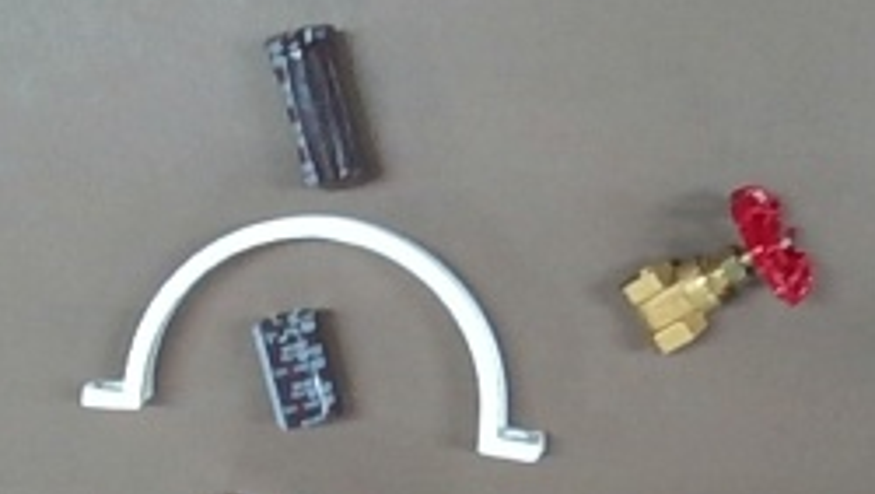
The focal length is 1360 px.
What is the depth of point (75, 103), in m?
0.575
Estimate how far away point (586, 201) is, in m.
0.579
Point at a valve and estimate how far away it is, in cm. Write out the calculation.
Pixel: (680, 292)
Endpoints: (645, 322), (788, 234)
Size in the image = √((788 - 645)² + (322 - 234)²) = 168 px
Physical size ≈ 6.9 cm
Distance = focal length · physical size / size in the image = 1360 · 6.9 / 168 = 55.9 cm
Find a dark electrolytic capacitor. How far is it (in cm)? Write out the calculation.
Pixel: (306, 57)
Endpoints: (300, 28), (343, 183)
Size in the image = √((343 - 300)² + (183 - 28)²) = 161 px
Physical size ≈ 6.4 cm
Distance = focal length · physical size / size in the image = 1360 · 6.4 / 161 = 54.1 cm
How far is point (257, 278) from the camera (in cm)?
59.1
